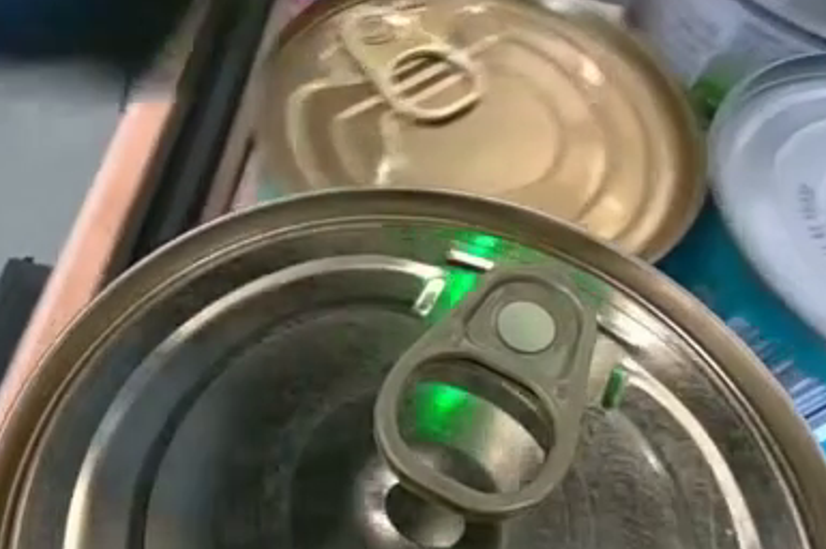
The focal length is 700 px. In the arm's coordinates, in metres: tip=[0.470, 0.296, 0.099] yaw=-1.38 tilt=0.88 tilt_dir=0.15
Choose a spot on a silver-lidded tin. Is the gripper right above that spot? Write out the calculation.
Silver-lidded tin: at (434, 470)
Spot straight below the gripper: (383, 480)
Gap right in the picture ~ 0.001 m
Gap up in the picture ~ -0.011 m
Picture right, in the arm's axes = (cos(yaw), sin(yaw)) = (cos(-1.38), sin(-1.38)) = (0.190, -0.982)
Picture up, in the arm's axes = (-sin(yaw), cos(yaw)) = (0.982, 0.190)
Move = gap right * picture right + gap up * picture up = 0.001 * (0.190, -0.982) + (-0.011) * (0.982, 0.190) = (-0.011, -0.003) m
Target = tip + move = (0.470, 0.296) + (-0.011, -0.003) = (0.459, 0.293) m
Length of the move = sqrt((-0.011)**2 + (-0.003)**2) = 0.011 m
Lined up (within 0.02 m)? 0.011 < 0.02, so yes
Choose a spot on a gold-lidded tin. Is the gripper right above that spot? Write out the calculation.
Gold-lidded tin: at (464, 80)
Spot straight below the gripper: (383, 480)
Gap right in the picture ~ 0.017 m
Gap up in the picture ~ 0.074 m
Picture right, in the arm's axes = (cos(yaw), sin(yaw)) = (cos(-1.38), sin(-1.38)) = (0.190, -0.982)
Picture up, in the arm's axes = (-sin(yaw), cos(yaw)) = (0.982, 0.190)
Move = gap right * picture right + gap up * picture up = 0.017 * (0.190, -0.982) + 0.074 * (0.982, 0.190) = (0.076, -0.003) m
Target = tip + move = (0.470, 0.296) + (0.076, -0.003) = (0.546, 0.293) m
Length of the move = sqrt(0.076**2 + (-0.003)**2) = 0.076 m
Lined up (within 0.02 m)? 0.076 >= 0.02, so no
